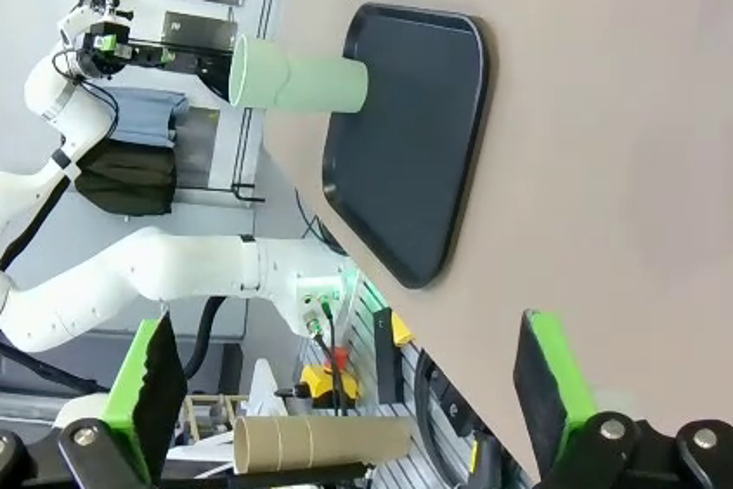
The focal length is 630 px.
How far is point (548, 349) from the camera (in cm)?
11.7
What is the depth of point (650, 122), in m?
0.353
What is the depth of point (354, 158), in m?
0.786
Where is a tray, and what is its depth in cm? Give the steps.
Position in the image: (399, 156)
Edges: (379, 258), (427, 11)
Span in the image = √((427 - 379)² + (258 - 11)²) = 252 px
Real span ≈ 26.3 cm
Distance from the camera = focal length · real span / span in the image = 630 · 26.3 / 252 = 65.8 cm
